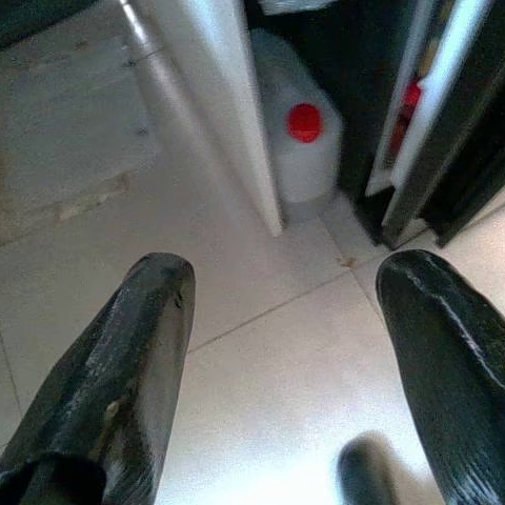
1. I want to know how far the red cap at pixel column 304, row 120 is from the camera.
483 mm.
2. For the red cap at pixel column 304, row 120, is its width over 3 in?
No.
